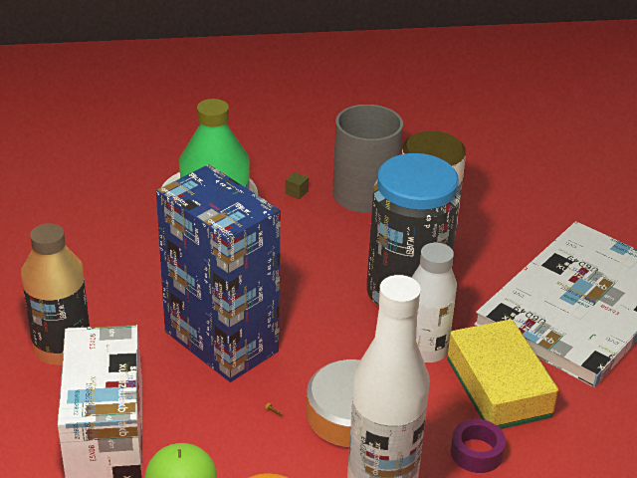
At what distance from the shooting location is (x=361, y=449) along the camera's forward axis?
0.976 m

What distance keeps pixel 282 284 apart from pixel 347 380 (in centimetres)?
19.0

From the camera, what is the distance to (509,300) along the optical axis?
4.006 feet

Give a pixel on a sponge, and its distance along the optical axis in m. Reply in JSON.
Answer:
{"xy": [502, 374], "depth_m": 1.106}

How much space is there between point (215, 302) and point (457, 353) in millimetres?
236

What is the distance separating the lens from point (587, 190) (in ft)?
4.617

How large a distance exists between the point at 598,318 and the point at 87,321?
1.651 ft

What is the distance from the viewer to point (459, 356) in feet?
3.737

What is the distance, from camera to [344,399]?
1078 millimetres

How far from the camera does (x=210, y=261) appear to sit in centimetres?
107.0

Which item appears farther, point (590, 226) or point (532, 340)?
point (590, 226)

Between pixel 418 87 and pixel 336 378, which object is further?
pixel 418 87

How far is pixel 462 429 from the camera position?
1.076 meters

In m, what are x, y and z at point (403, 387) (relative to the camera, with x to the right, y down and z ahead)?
(0.066, 0.115, 0.929)

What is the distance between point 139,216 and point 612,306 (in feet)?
1.703

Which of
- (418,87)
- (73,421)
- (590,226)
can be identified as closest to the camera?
(73,421)

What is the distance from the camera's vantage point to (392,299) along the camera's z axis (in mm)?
888

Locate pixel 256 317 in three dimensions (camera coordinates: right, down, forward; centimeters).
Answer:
(-5.8, 7.3, 112.0)
